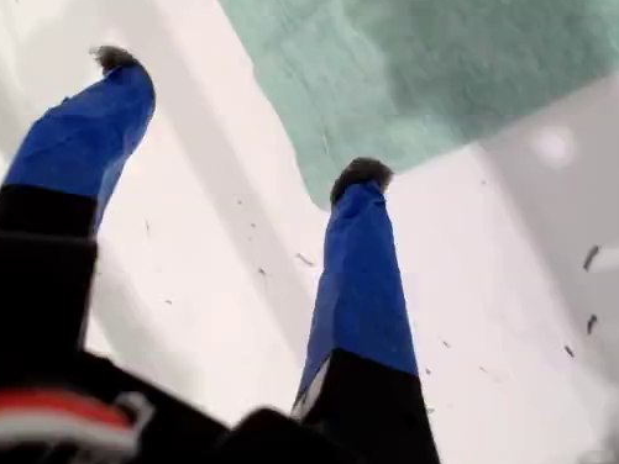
**Is the cloth @ column 502, row 36 less than 100 millimeters out from the lens?**
no

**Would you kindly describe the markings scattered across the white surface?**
Small dark specks and short streaks

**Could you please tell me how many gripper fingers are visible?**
Two

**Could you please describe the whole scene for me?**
Two dark gripper fingers wrapped in blue, with worn grey tips, reach over a white surface. A pale green piece of fabric lies at the top, and small dark marks are scattered across the surface.

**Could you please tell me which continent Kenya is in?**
Africa

**Could you estimate how far pixel column 565, row 420 is from the camera? Report lengths in millimetres. Digits only.**
271

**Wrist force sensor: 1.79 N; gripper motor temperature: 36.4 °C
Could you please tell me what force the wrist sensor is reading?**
1.79 N

